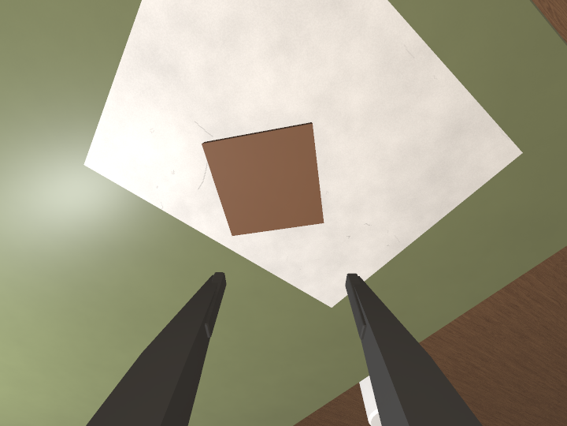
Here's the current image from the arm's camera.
(1) Which direction, left or right, aligns the end effector with the tile?
Solution: left
(2) With depth held fixed, what translation aligns the gripper with the point at 308,365, in cm? Just the number. Use signs: + is left and down.
Solution: [-3.1, 23.0]
(3) Given the gripper's current pointing direction, how far ahead of the fingertips is the tile, in cm? Just the number.
Solution: 7.4
(4) Does the point at 556,195 sit on the left-hand side of the gripper in this picture? Answer yes or no.
Solution: No.
(5) For the next grasp on the point at 151,13, shift left or shift right?
Solution: left
(6) Give the depth of the point at 308,365 relative to the camera. Measure in cm. Just the number.
Solution: 31.8
